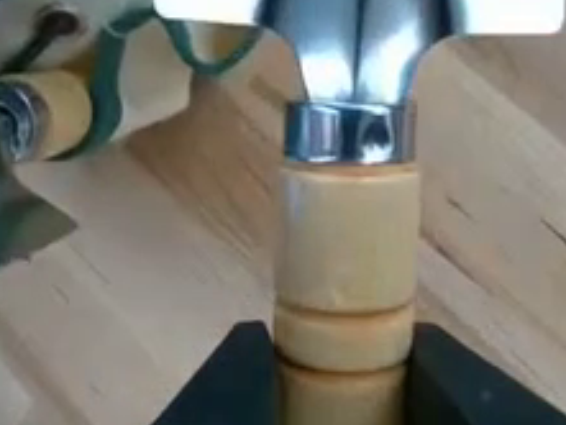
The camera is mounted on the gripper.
which is nearer, the point at (211, 410) or the point at (116, 247) The point at (211, 410)
is the point at (101, 369) further away than 0.13 metres from cam
Answer yes or no. Yes
Which object lies further away from the lens, the point at (431, 300) or the point at (231, 408)? The point at (431, 300)
Based on this photo, what's the distance between the point at (211, 410) and the point at (101, 369)? Use m. 0.209 metres
Checking: how far is the point at (231, 408) from the point at (116, 247)? Use m. 0.203 metres
